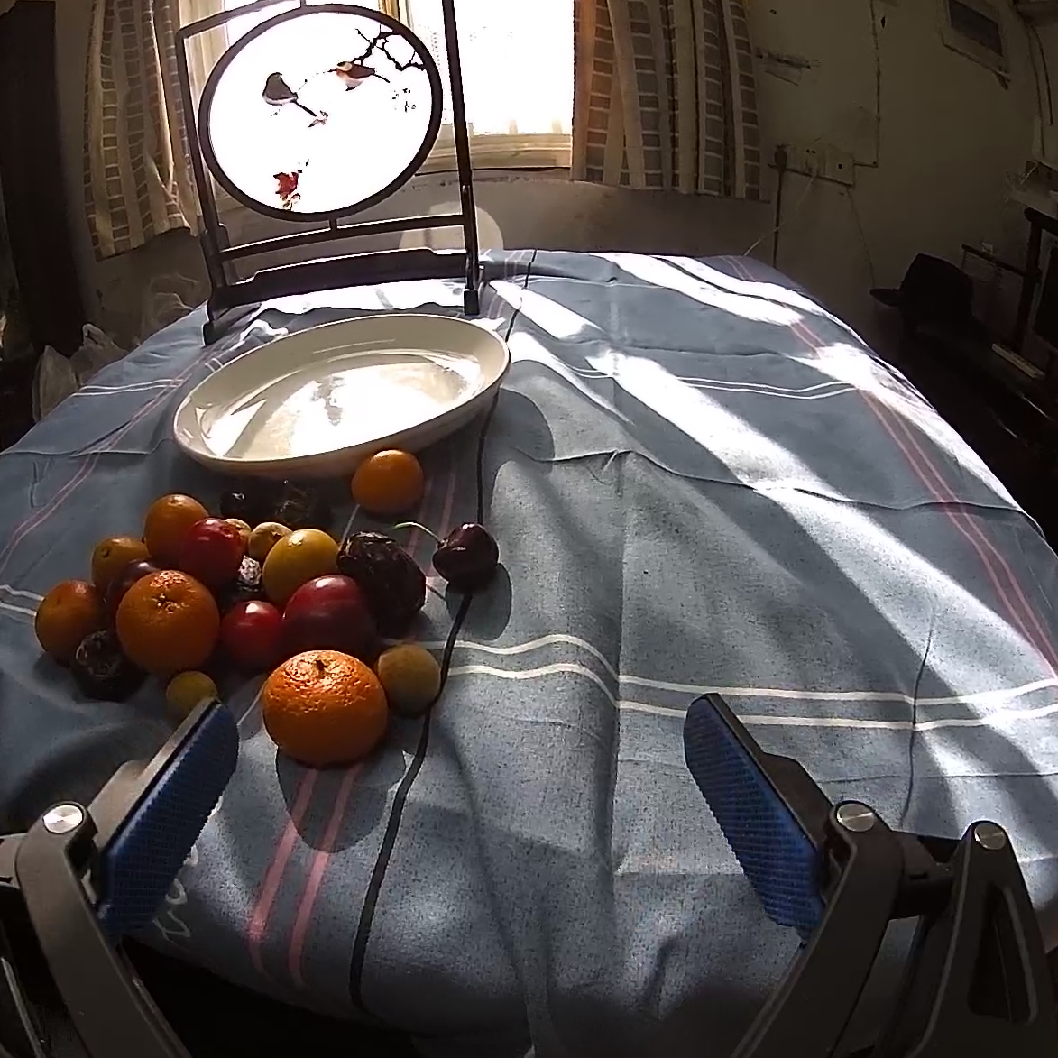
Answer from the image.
Direction check: does moving the white plate @ <307, 404> to the blue cloth @ <722, 502> mean going left or right in the image?
Answer: right
is the dark dried fruit @ <392, 584> down or up from the white plate @ <307, 404> in the photo? one word answer
Answer: down
To bring the blue cloth @ <722, 502> to the dark dried fruit @ <392, 584>, should the robot move it toward the left or the right side of the image?
Answer: left
If the dark dried fruit @ <392, 584> were pushed to the white plate @ <307, 404>, would it move closer to the viewer or farther from the viewer?
Answer: farther
camera-relative depth of the white plate @ <307, 404> versus the blue cloth @ <722, 502>: farther or closer?
Answer: farther
Robot gripper fingers open to 0.5 inches: is the dark dried fruit @ <392, 584> too wide to fit between them?
Answer: yep
